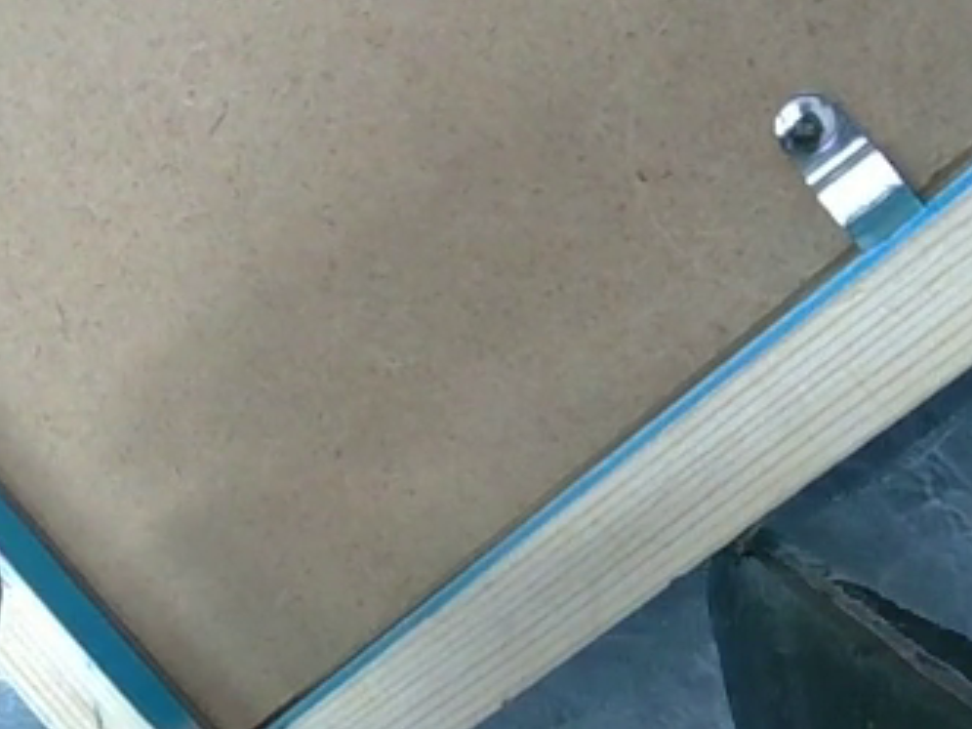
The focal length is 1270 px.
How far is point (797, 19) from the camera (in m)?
0.134
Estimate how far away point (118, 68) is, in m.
0.160
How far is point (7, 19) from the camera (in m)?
0.164
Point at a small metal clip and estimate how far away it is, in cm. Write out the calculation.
Pixel: (847, 171)
Edge pixels: (788, 101), (895, 229)
Span in pixels = √((895 - 788)² + (229 - 101)²) = 167 px
Real span ≈ 1.8 cm
Distance from the camera = focal length · real span / span in pixels = 1270 · 1.8 / 167 = 13.7 cm
